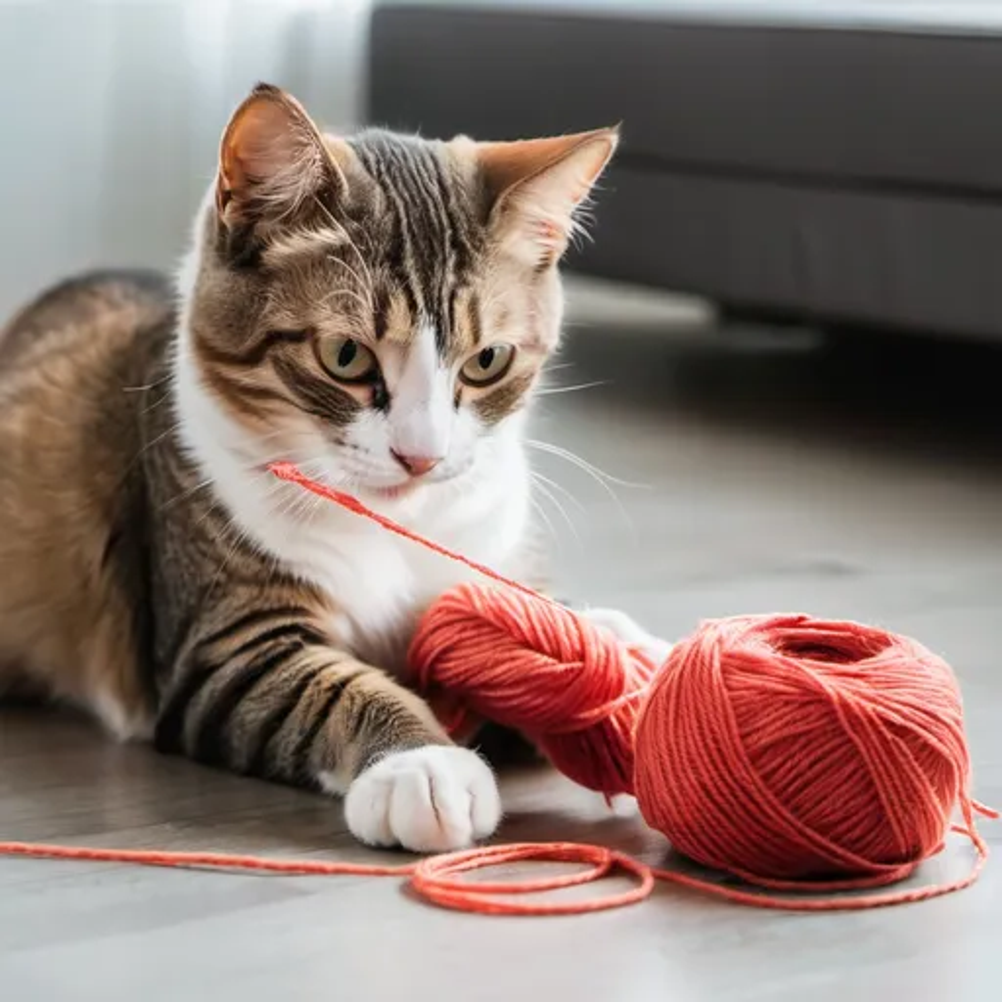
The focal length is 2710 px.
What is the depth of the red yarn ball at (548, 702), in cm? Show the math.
Edge pixels: (414, 633), (635, 722)
True size: about 6.3 cm
Size in pixels = sqrt((635 - 414)^2 + (722 - 633)^2) = 238 px
Depth = focal length * true size / size in pixels = 2710 * 6.3 / 238 = 71.7 cm
